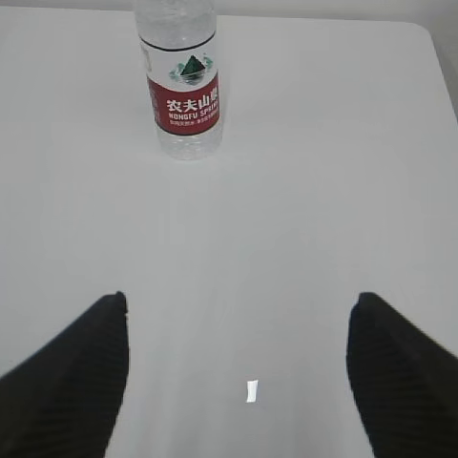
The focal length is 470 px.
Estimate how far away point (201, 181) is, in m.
0.444
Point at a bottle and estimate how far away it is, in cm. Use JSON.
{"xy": [182, 85], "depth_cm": 39.1}
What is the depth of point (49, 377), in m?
0.078
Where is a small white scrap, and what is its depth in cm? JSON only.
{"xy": [254, 389], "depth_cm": 32.5}
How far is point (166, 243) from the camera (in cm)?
39.9
